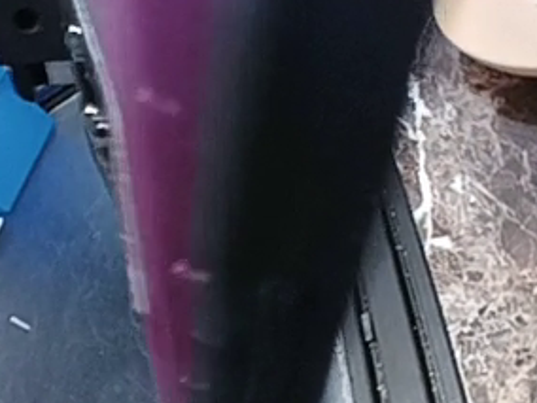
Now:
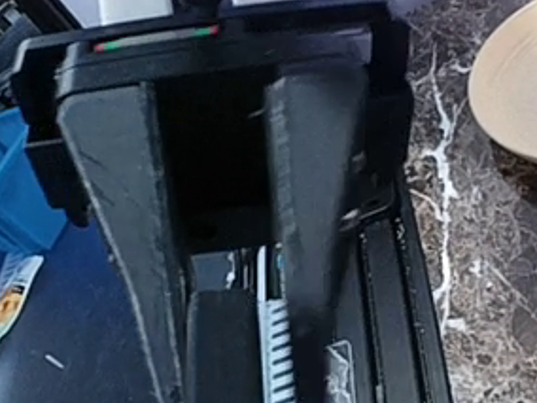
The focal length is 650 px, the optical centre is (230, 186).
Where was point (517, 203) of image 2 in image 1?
[493, 116]
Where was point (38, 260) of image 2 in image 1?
out of view
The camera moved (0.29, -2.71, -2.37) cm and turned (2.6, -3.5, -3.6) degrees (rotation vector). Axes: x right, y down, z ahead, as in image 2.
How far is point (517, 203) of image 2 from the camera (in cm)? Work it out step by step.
In image 1: (493, 116)
Lens distortion: too large to triangulate
Depth ~ 40.5 cm
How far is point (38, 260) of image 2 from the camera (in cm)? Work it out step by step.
In image 1: out of view, so can't triangulate
Depth ~ 71.0 cm
